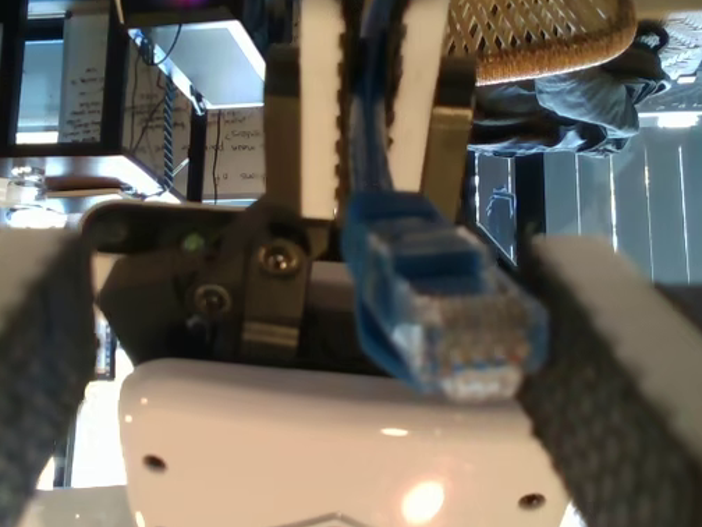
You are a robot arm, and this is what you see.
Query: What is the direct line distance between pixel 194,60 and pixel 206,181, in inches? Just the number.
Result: 22.9
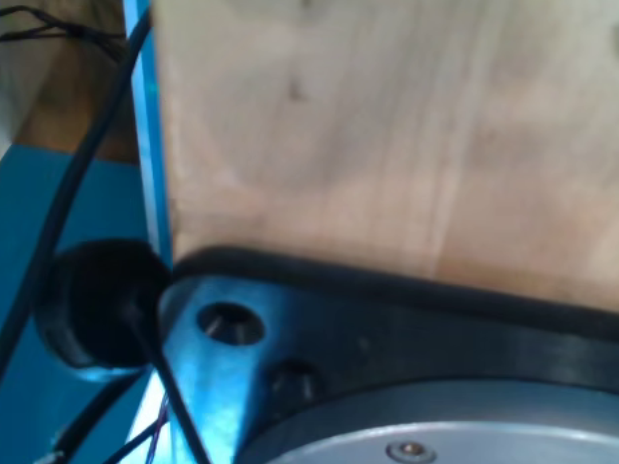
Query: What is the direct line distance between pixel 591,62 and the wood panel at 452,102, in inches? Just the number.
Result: 0.7
